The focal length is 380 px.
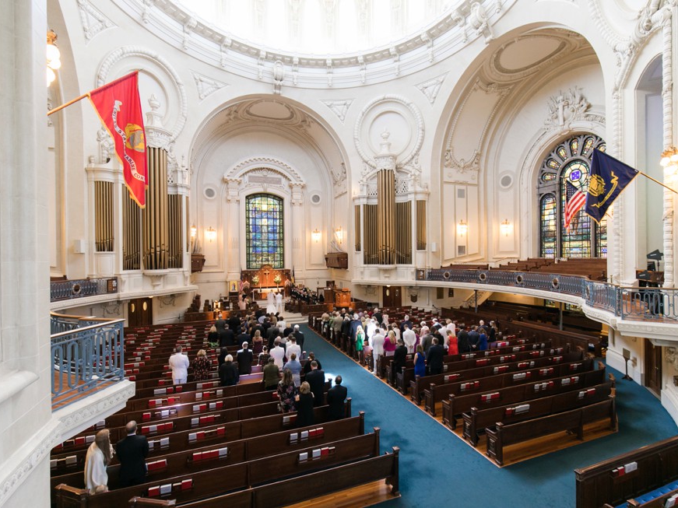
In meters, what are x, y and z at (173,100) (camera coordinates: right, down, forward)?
(-7.55, -7.03, 17.58)

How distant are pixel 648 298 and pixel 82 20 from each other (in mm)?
19281

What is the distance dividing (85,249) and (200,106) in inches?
338

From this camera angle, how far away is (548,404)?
7017 mm

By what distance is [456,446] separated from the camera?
21.4ft

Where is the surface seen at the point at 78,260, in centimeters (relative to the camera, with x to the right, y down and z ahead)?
(-950, 23, 1407)

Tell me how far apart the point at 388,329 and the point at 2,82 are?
9.88 meters

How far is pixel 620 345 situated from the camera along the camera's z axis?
1067cm

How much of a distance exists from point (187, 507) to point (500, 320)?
1366 centimetres

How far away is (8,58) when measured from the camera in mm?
3208

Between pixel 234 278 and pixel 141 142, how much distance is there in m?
17.8

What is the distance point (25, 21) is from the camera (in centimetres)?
331

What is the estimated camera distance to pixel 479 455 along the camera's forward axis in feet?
20.5

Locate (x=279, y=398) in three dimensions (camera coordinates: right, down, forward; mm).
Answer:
(-1044, 2566, 6764)

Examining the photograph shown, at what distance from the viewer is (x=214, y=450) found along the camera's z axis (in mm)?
5148

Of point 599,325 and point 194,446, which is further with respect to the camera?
point 599,325

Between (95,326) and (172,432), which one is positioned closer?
(95,326)

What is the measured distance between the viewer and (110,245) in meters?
14.6

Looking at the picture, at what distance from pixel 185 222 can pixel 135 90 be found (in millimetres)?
13360

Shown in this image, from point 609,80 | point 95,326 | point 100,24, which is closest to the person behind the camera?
point 95,326

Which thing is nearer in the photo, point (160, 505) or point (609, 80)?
point (160, 505)

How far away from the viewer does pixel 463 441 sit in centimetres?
671

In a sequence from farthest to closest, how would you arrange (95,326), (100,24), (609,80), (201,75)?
1. (201,75)
2. (100,24)
3. (609,80)
4. (95,326)
